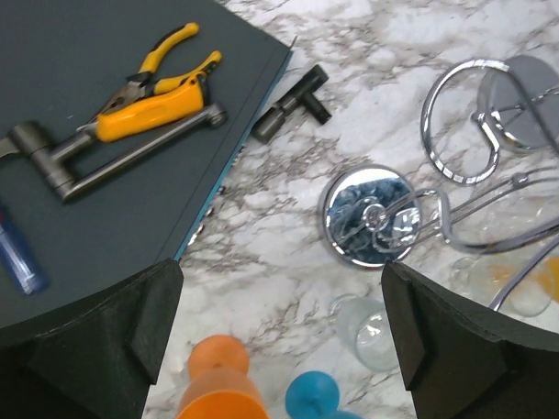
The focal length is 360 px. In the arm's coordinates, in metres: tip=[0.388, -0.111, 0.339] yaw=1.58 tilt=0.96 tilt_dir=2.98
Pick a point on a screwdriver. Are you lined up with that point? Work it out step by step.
Screwdriver: at (23, 268)
Going straight down, the gripper lands at: (233, 256)
Gap right in the image ≈ -0.213 m
Gap up in the image ≈ -0.010 m
Image right, in the arm's axes = (cos(yaw), sin(yaw)) = (cos(1.58), sin(1.58)) = (-0.009, 1.000)
Image up, in the arm's axes = (-sin(yaw), cos(yaw)) = (-1.000, -0.009)
Move = gap right × image right + gap up × image up = -0.213 × (-0.009, 1.000) + (-0.010) × (-1.000, -0.009) = (0.012, -0.213) m
Goal = tip + move = (0.388, -0.111) + (0.012, -0.213) = (0.400, -0.324) m
Length of the move = √(0.012² + (-0.213)²) = 0.213 m
Lined up (within 0.02 m)? 0.213 ≥ 0.02, so no
